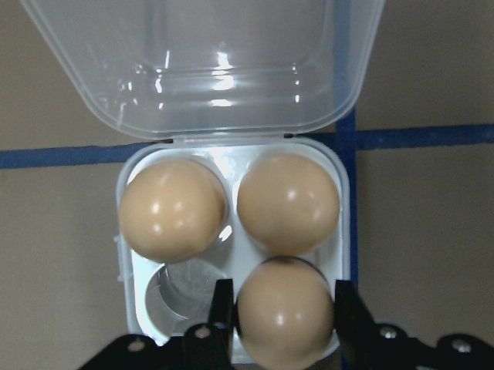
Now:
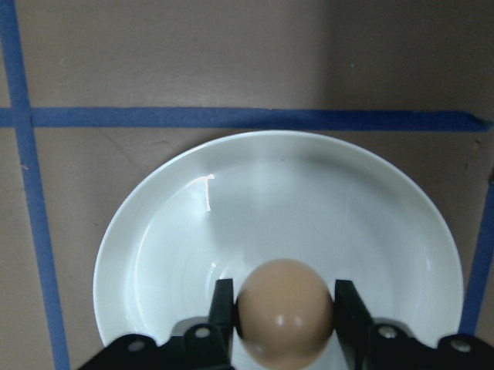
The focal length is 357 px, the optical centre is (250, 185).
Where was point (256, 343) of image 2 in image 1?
moved
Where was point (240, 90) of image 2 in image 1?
out of view
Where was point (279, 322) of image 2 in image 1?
moved
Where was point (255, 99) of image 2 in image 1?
out of view
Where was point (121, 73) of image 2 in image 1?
out of view
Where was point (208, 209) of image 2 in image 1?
out of view
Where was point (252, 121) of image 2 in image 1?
out of view
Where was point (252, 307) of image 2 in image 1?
moved
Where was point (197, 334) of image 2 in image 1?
on the gripper
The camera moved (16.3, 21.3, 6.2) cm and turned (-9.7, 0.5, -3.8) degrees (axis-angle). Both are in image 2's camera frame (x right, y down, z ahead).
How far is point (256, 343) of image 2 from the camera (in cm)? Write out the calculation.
Same point in image 1: it moved, so can't triangulate
Depth by eye ≈ 12.7 cm
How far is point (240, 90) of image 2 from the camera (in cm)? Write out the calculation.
Same point in image 1: out of view, so can't triangulate
Depth by eye ≈ 17.1 cm
